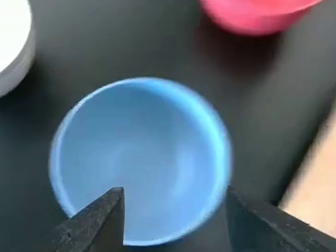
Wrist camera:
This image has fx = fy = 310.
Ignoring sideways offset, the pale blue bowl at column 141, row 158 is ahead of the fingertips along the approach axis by 0.202 metres.
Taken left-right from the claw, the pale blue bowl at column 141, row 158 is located 0.018 metres left.
